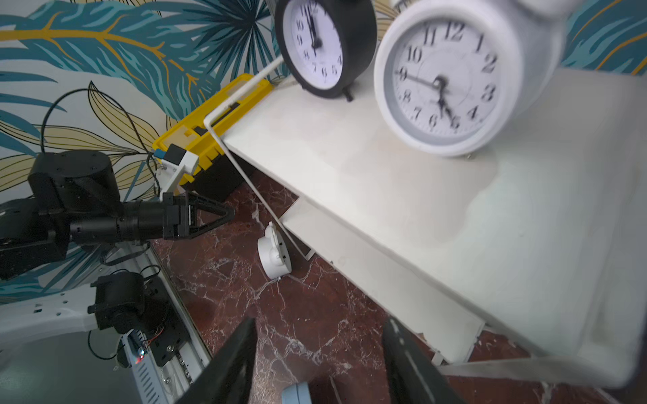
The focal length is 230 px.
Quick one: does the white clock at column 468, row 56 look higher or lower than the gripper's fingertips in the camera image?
higher
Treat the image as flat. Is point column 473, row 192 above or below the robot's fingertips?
above
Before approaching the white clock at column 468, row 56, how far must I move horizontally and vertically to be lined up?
7.4 cm to the right, then 9.7 cm up
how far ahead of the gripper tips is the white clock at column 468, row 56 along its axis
7.0 cm
